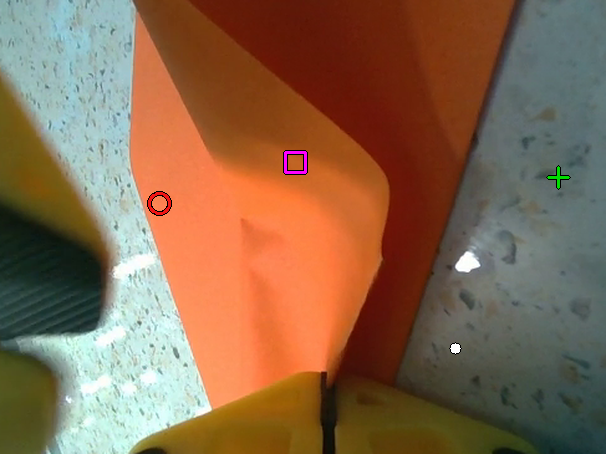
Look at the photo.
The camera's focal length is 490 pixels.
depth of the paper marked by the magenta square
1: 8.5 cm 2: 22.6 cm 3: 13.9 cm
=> 1: 8.5 cm
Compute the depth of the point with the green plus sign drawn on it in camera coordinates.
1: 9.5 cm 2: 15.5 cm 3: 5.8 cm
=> 3: 5.8 cm
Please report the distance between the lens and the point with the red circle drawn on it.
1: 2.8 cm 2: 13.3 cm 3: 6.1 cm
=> 2: 13.3 cm
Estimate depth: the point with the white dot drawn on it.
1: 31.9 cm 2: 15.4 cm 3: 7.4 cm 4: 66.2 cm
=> 3: 7.4 cm
